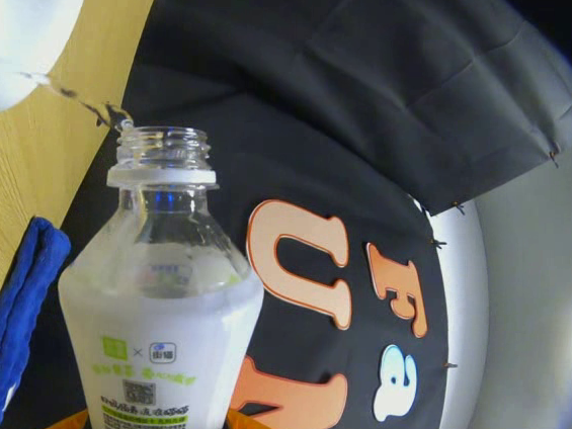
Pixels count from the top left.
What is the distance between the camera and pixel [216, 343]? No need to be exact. Roughly 0.07 m.
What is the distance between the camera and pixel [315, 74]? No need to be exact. Roughly 0.83 m.
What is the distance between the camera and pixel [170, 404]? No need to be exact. Roughly 0.07 m.
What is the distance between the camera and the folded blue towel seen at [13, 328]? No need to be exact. Roughly 0.29 m.
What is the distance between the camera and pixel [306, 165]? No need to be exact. Roughly 0.93 m.
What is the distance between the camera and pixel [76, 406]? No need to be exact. Roughly 0.34 m.
